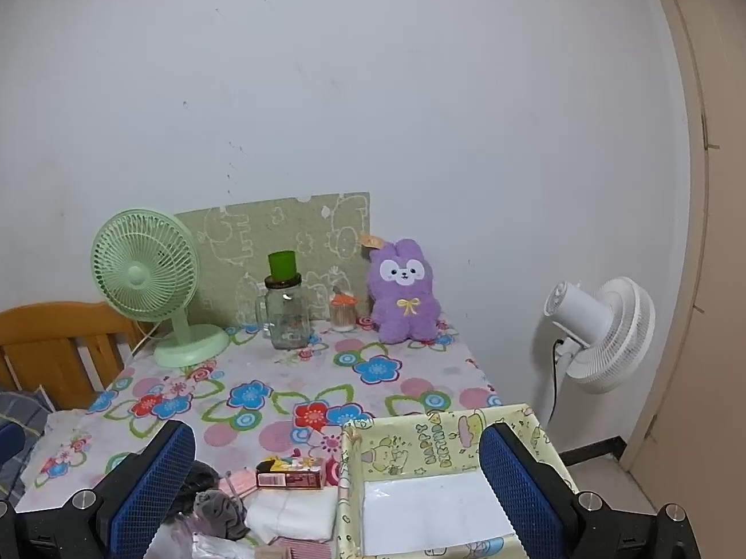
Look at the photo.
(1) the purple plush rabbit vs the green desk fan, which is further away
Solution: the purple plush rabbit
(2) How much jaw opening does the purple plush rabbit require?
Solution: 12 centimeters
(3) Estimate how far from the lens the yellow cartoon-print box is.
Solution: 33 centimeters
